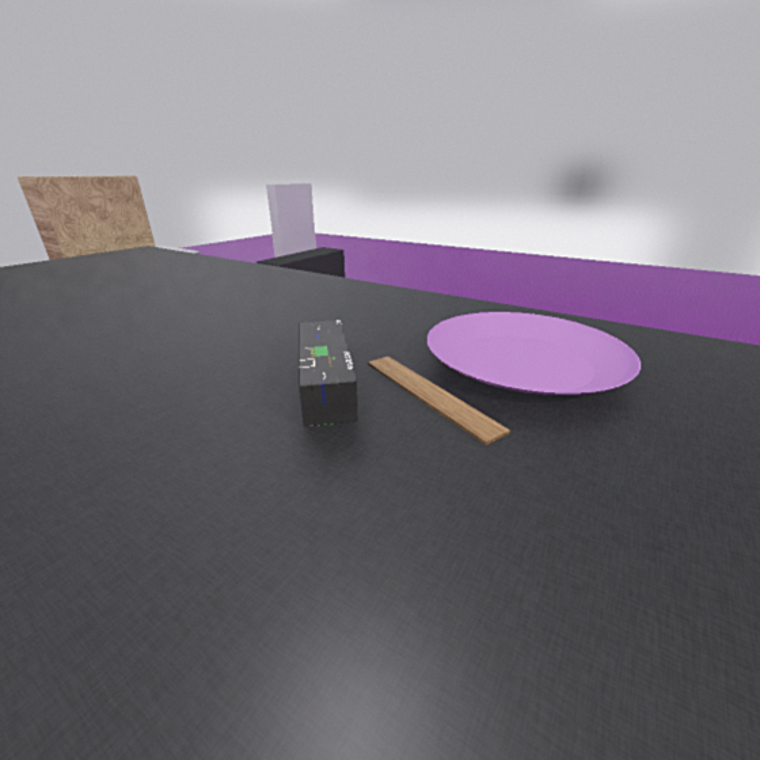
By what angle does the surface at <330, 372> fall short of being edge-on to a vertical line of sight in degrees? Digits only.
90
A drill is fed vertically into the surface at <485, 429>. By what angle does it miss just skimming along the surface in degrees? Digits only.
89
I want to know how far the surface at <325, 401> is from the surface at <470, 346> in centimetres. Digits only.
23.1
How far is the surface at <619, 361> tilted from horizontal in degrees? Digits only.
30
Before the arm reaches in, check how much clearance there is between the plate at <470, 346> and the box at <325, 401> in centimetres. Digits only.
9.2
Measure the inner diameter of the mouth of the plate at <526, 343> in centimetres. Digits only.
22.1
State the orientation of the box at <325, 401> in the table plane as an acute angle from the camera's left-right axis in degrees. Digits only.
80
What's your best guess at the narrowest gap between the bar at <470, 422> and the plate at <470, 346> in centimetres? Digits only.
2.3
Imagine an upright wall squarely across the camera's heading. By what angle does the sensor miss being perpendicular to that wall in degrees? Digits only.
62
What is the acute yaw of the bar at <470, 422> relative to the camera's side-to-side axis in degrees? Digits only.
56
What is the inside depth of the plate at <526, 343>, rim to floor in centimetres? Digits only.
2.1
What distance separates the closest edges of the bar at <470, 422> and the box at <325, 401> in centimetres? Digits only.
2.6
